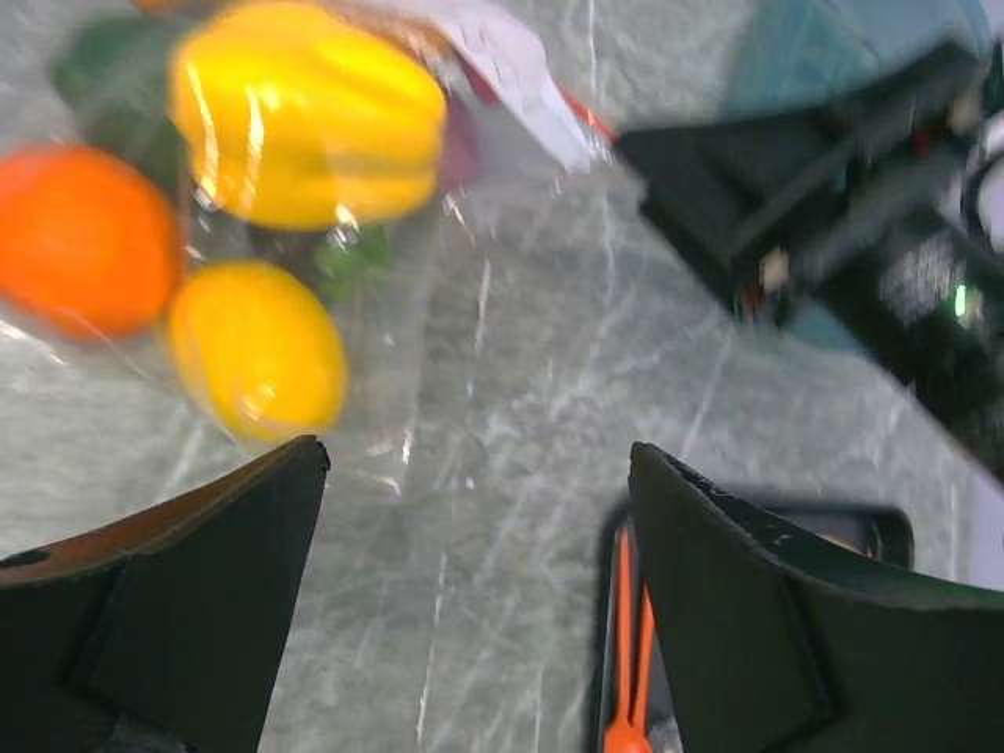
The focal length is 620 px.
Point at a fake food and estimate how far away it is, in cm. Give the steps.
Pixel: (306, 110)
Edges: (171, 115), (446, 115)
Size in the image = 446 - 171 = 275 px
True size ≈ 9.6 cm
Distance = focal length × true size / size in the image = 620 × 9.6 / 275 = 21.6 cm
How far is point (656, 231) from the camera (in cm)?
32.4
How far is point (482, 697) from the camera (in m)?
0.361
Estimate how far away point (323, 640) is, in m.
0.319
